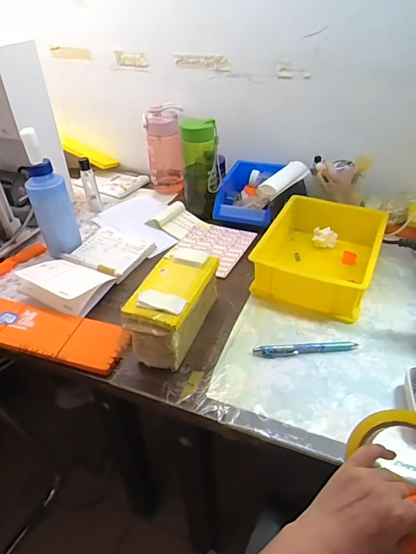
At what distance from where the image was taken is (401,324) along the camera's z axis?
1.913 ft

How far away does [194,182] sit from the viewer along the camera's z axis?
2.678ft

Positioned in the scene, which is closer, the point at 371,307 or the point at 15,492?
the point at 371,307

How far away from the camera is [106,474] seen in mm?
1020

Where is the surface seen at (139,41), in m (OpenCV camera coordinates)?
(-0.144, -0.498, 0.848)

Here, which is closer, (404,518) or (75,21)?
(404,518)

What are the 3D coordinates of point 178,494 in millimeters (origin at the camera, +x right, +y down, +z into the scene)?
(-60, 438, 806)

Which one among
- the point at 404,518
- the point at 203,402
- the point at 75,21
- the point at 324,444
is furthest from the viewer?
the point at 75,21

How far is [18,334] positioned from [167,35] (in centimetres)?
65.4

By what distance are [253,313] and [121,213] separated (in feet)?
1.342

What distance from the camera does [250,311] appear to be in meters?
0.616

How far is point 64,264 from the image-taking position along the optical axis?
0.691 metres

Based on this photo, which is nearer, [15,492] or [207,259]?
[207,259]

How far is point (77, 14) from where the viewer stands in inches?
33.67

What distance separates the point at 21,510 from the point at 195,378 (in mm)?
791

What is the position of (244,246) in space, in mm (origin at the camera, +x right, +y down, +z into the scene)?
(68, -57, 747)

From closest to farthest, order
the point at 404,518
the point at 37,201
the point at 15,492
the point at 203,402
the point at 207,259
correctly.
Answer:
the point at 404,518 < the point at 203,402 < the point at 207,259 < the point at 37,201 < the point at 15,492

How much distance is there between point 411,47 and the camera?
0.653 m

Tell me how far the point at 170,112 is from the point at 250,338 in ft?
1.823

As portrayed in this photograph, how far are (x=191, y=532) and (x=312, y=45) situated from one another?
1025 mm

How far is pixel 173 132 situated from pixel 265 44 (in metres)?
0.255

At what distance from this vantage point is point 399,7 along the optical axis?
0.632 metres

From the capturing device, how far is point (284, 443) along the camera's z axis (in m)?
0.453
